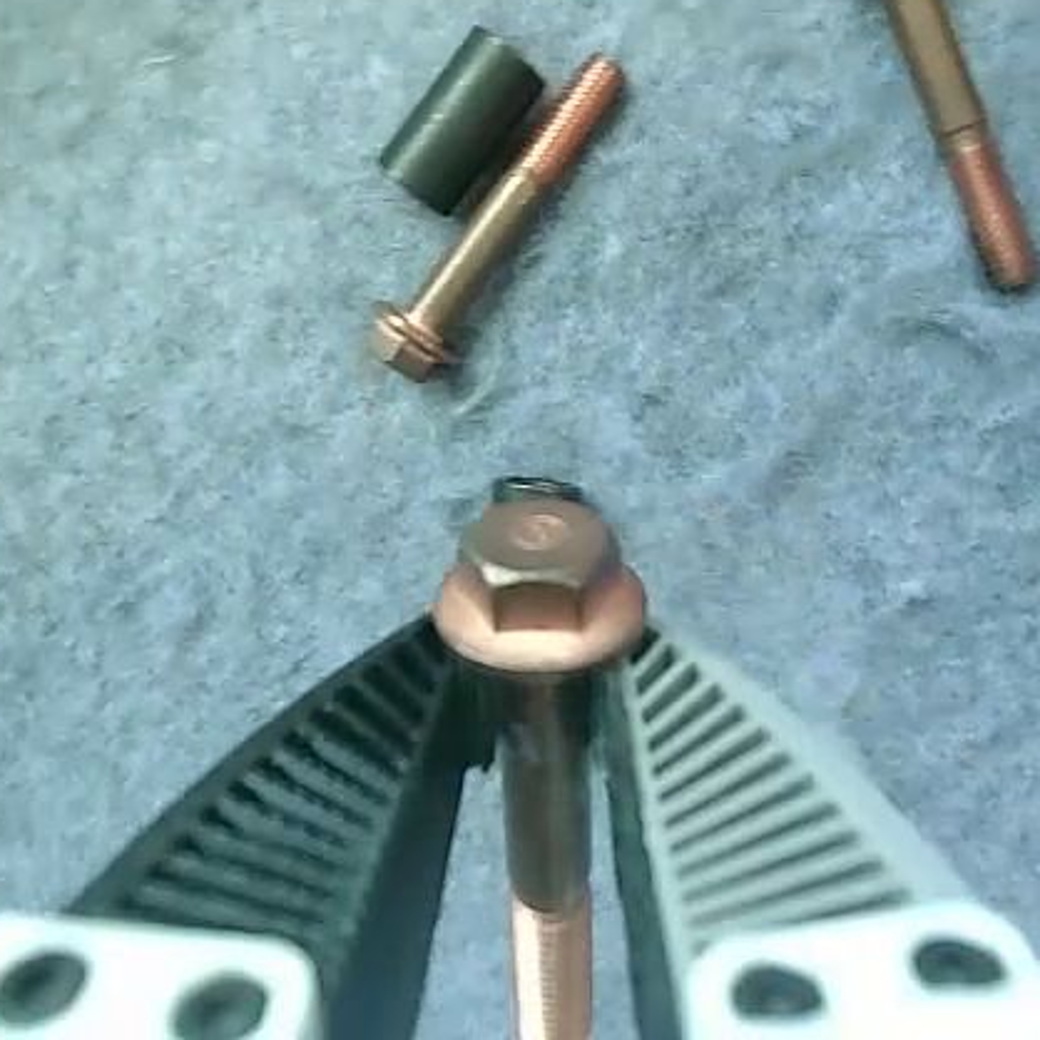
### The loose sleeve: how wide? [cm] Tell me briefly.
Around 1.8 cm, I'd say.

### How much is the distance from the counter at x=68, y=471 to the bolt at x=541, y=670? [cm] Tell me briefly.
Straight line: 17.8 cm.

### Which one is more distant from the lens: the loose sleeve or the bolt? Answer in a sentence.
My answer is the loose sleeve.

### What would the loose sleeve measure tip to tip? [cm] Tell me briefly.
around 3.4 cm

